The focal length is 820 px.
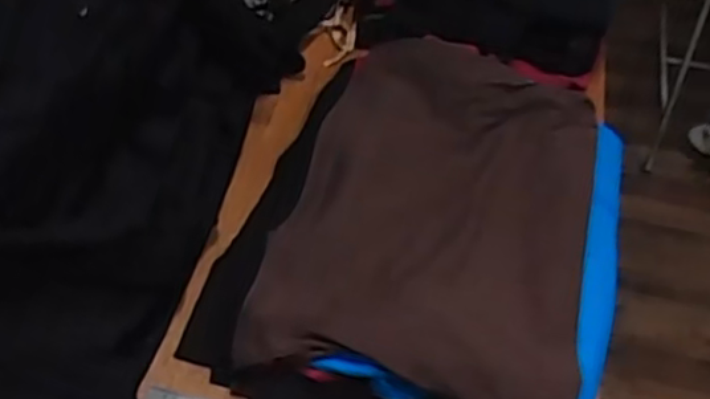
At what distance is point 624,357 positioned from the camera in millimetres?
1788

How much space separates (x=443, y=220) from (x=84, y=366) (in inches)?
16.12

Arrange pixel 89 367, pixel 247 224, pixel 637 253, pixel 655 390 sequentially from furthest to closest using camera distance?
1. pixel 637 253
2. pixel 655 390
3. pixel 247 224
4. pixel 89 367

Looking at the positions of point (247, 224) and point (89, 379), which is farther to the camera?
point (247, 224)

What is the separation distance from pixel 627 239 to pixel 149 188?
4.788 ft

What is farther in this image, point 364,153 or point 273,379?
point 364,153

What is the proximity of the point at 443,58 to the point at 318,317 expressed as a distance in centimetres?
44.2

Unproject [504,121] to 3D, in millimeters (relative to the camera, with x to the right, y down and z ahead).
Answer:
(184, -96, 1038)

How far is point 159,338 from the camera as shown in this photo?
2.735 ft

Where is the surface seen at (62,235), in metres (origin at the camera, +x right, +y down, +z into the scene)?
(-0.257, 0.031, 0.714)

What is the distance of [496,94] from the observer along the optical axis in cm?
105.2

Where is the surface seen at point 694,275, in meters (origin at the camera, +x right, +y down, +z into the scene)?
(0.804, 0.181, 1.986)

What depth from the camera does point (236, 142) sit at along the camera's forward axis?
1.03 metres

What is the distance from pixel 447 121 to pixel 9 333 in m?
0.57

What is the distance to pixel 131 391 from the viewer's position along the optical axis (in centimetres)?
79.9

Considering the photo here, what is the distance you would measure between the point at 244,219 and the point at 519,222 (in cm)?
31.6

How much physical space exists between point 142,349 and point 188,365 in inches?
1.95

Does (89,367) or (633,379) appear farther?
(633,379)

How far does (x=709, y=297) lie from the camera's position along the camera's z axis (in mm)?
1946

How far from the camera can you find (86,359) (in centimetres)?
75.7

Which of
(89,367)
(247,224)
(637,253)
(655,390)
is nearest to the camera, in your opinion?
(89,367)

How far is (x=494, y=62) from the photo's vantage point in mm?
1085

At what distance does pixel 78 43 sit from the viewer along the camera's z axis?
80.1 cm
